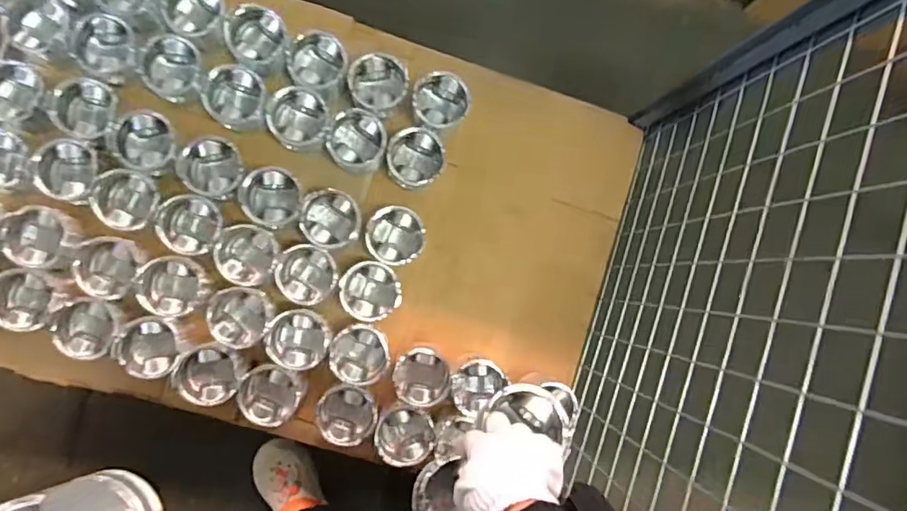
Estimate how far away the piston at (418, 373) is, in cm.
89.3
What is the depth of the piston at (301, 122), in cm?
88.0
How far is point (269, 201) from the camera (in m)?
0.836
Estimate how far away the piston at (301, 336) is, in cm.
86.7
